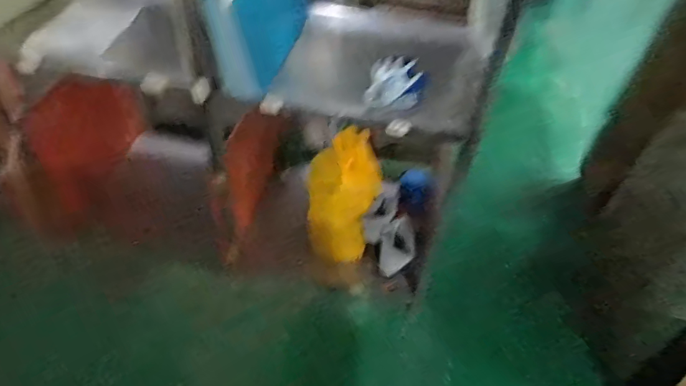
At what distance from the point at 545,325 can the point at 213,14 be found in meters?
1.38

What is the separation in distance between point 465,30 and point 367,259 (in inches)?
33.11

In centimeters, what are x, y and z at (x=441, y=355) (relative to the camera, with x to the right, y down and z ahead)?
(36.6, 60.1, 176.2)

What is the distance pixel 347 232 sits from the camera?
1713 mm

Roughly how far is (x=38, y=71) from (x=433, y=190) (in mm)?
1438

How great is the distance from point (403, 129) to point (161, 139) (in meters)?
1.30

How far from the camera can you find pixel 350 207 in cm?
164.8

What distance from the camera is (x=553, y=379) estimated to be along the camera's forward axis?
1564 mm

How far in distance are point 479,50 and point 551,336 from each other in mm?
936

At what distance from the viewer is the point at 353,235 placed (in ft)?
5.61

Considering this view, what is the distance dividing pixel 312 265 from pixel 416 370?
1.856ft

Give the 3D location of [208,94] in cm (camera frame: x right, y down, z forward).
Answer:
(-32.5, -23.8, 114.5)

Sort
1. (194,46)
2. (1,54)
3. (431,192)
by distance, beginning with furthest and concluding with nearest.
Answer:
1. (431,192)
2. (1,54)
3. (194,46)

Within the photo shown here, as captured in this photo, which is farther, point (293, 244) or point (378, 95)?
point (293, 244)

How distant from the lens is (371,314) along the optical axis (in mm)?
1795

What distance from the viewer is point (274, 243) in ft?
6.29

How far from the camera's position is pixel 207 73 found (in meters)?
1.15

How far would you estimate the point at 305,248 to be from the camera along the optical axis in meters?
1.88

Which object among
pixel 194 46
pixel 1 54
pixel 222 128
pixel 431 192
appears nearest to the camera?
pixel 194 46

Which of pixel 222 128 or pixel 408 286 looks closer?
pixel 222 128

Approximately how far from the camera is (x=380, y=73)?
1261 mm

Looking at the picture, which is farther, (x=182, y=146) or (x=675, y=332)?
(x=182, y=146)

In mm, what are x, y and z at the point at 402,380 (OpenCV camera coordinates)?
(196, 617, 1567)
